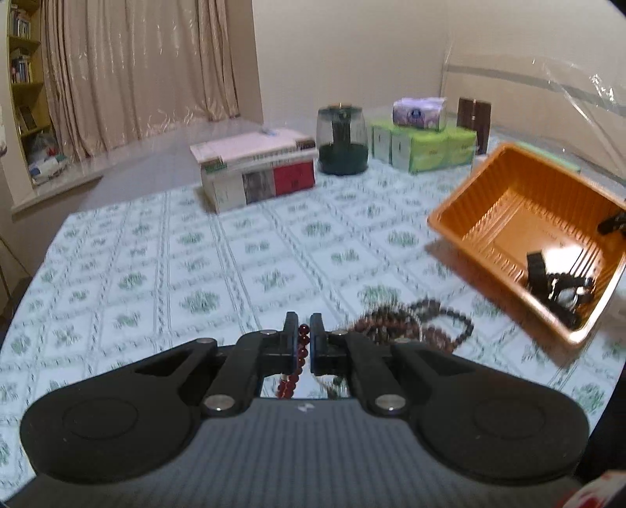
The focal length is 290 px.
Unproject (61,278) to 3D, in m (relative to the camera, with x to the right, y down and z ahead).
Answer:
(-0.405, 0.049, 0.356)

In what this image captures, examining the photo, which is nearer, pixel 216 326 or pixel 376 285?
pixel 216 326

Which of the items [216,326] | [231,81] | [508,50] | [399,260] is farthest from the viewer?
[231,81]

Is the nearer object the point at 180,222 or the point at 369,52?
the point at 180,222

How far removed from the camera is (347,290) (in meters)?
0.321

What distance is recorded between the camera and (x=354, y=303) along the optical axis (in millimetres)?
303

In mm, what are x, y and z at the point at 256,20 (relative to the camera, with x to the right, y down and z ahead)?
(-221, -1021, 1001)

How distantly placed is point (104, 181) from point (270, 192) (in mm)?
660

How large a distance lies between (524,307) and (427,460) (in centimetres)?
31.7

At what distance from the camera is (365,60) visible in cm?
127.8

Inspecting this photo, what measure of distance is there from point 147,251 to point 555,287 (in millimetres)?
564

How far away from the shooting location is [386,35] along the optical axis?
122.8 cm

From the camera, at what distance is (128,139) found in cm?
158.2

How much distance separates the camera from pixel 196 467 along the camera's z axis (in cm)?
3.8

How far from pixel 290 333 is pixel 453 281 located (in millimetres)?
274

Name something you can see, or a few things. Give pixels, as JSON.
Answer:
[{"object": "dark-red bead bracelet", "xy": [300, 353]}]

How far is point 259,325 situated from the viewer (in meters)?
0.286

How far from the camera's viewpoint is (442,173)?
601mm
